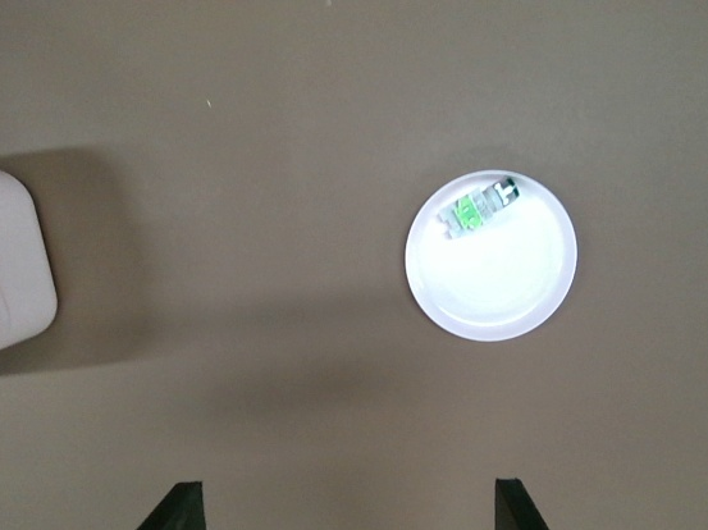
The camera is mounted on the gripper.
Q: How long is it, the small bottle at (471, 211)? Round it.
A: 8 cm
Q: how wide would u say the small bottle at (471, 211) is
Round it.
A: 3 cm
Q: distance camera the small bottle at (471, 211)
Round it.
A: 52 cm
